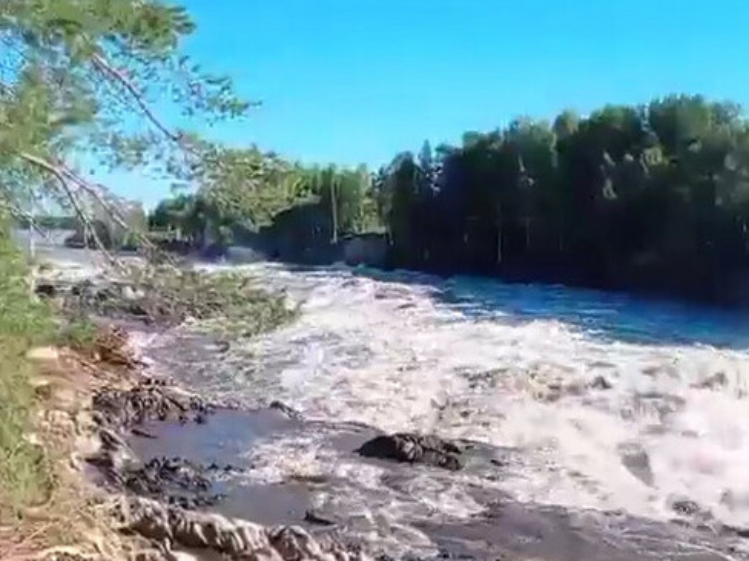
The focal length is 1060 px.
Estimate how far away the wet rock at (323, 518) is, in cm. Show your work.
Edge pixels: (303, 515), (338, 522)
Real size ≈ 28.8 cm
Size in the image = √((338 − 303)² + (522 − 515)²) = 36 px
Distance from the camera = focal length × real size ÷ size in the image = 1060 × 28.8 ÷ 36 = 848.0 cm
